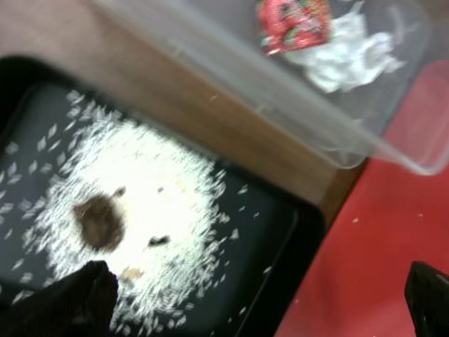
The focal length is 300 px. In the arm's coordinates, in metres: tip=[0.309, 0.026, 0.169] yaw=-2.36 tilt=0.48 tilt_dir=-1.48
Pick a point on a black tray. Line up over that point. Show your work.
Black tray: pixel (16, 103)
Where the gripper would land: (196, 188)
Error right in the image ~ -0.126 m
Error up in the image ~ 0.066 m
Image right, in the arm's axes = (cos(yaw), sin(yaw)) = (cos(-2.36), sin(-2.36)) = (-0.710, -0.704)
Image up, in the arm's axes = (-sin(yaw), cos(yaw)) = (0.704, -0.710)
Move = error right * image right + error up * image up = -0.126 * (-0.710, -0.704) + 0.066 * (0.704, -0.710) = (0.136, 0.042) m
Goal = tip + move = (0.309, 0.026) + (0.136, 0.042) = (0.445, 0.068) m
Length of the move = sqrt(0.136**2 + 0.042**2) = 0.142 m
Already lined up (within 0.02 m)? 0.142 >= 0.02, so no
